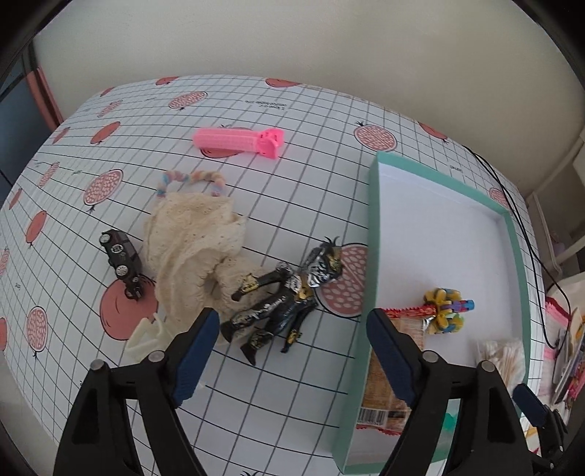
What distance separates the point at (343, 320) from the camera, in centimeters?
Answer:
16.7 cm
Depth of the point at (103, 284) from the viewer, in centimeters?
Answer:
16.1 cm
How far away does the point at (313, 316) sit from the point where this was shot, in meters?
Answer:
0.167 m
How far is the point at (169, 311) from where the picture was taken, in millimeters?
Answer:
126 mm
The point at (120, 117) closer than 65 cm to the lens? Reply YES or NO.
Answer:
YES
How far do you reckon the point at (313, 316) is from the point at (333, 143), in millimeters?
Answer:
208 mm
